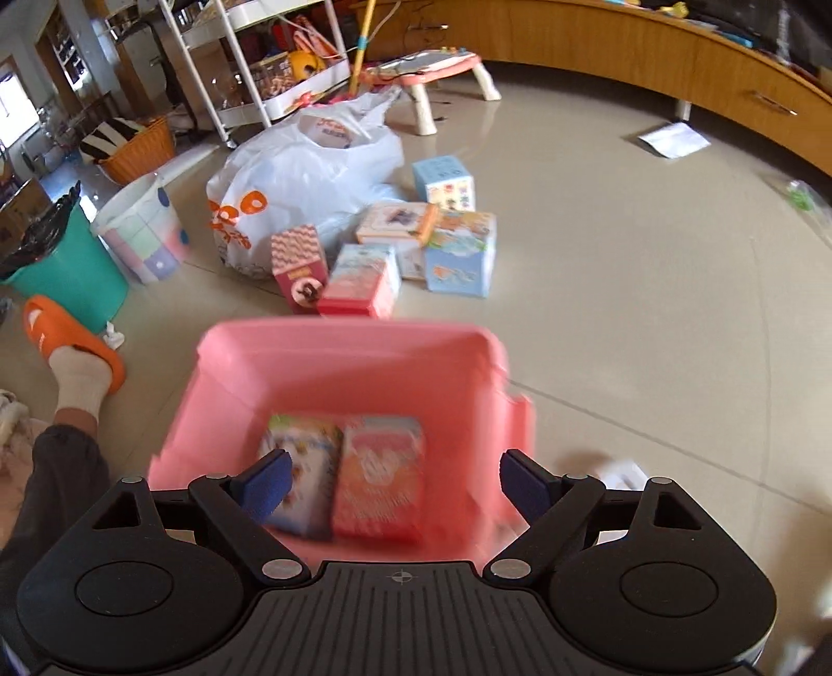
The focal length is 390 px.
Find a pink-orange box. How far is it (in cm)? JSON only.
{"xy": [380, 476], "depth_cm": 34.1}
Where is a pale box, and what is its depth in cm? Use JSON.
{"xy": [307, 468], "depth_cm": 35.6}
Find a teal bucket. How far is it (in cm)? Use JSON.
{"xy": [68, 271], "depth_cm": 53.7}
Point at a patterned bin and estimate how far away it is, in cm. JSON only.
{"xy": [143, 229], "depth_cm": 59.4}
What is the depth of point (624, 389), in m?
0.409
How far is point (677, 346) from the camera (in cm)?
42.0
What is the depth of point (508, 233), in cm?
57.7
